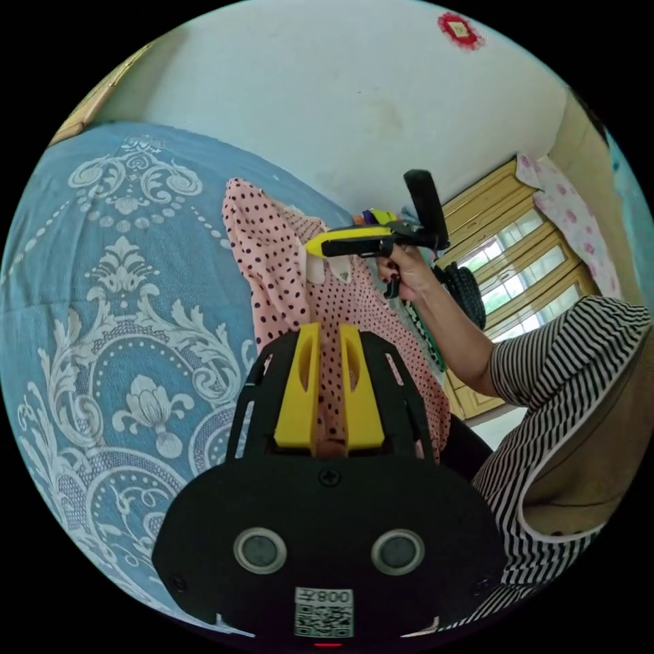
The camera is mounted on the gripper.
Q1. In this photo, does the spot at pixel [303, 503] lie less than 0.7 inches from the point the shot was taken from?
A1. No

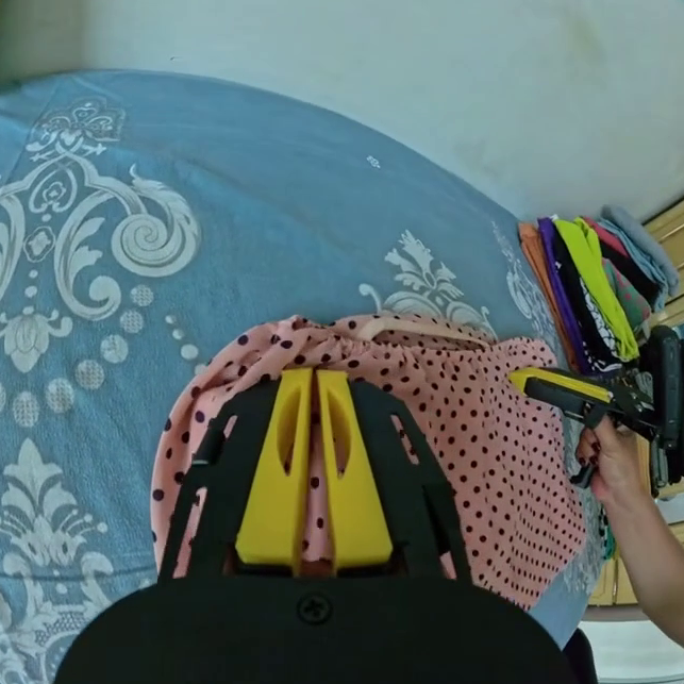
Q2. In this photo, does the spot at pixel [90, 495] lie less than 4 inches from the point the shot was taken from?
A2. No

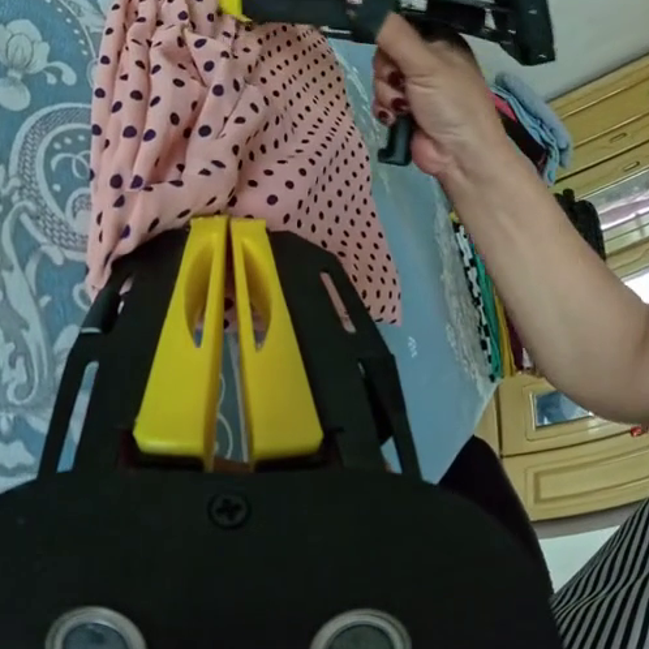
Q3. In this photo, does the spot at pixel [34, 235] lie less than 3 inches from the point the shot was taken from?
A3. No

